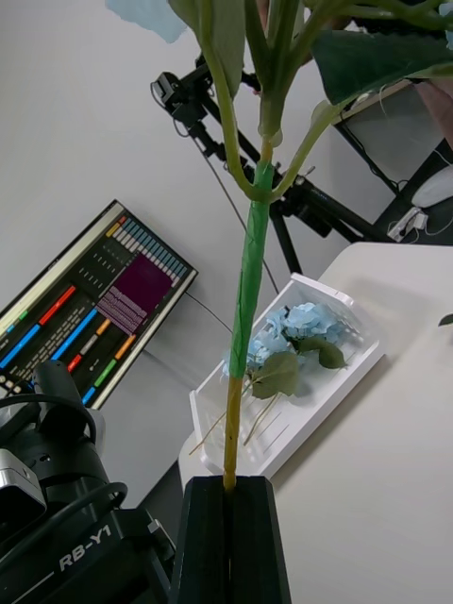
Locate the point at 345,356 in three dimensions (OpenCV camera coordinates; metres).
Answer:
(0.227, 0.097, 0.679)

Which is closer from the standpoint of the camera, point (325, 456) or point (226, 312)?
point (325, 456)

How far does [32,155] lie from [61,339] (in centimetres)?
99.3

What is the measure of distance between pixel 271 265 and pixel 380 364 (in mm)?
1777

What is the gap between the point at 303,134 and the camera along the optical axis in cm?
226.0

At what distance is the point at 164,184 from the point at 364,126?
131.4cm

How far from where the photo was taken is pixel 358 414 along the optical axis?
1.901 ft

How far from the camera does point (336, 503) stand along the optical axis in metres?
0.51

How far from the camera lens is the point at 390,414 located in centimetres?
53.3

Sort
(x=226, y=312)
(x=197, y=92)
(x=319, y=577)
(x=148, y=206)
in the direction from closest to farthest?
(x=319, y=577)
(x=197, y=92)
(x=148, y=206)
(x=226, y=312)

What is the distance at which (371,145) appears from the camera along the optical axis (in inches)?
93.02

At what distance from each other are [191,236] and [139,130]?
0.64 metres

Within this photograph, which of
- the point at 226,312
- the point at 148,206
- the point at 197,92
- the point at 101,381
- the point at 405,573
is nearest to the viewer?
the point at 405,573

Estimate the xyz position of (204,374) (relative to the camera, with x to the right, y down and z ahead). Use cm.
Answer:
(-11.6, 47.3, 247.7)

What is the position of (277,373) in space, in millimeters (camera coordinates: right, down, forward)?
(107, 133, 708)

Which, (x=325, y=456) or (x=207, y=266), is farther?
(x=207, y=266)

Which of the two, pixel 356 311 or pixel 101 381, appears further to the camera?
pixel 101 381

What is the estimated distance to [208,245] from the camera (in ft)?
7.40

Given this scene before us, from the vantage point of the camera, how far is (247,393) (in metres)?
0.86

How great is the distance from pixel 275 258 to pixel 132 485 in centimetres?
185.7

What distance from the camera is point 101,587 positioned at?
0.643ft

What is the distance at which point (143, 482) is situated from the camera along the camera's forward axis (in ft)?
8.56

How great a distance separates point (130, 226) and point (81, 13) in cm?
106.6
